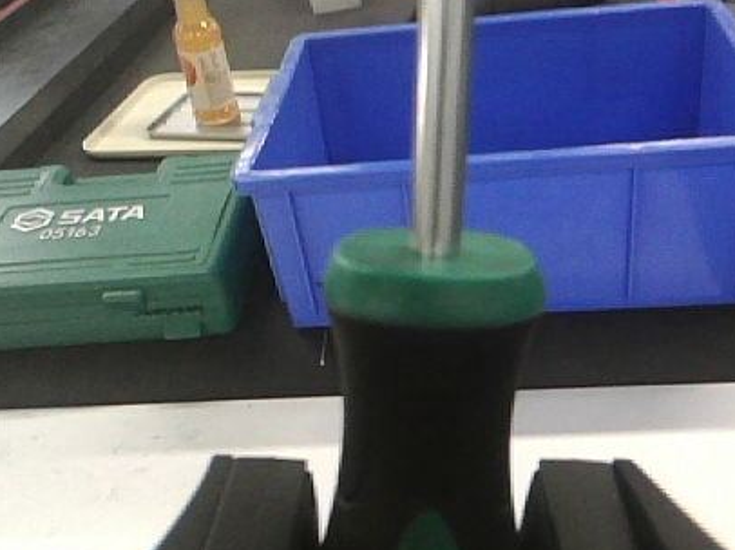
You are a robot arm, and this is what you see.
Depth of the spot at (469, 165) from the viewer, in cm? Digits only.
72.9

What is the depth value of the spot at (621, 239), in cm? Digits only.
77.1

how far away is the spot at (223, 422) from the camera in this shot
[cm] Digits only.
83.2

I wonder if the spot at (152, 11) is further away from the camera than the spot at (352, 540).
Yep.

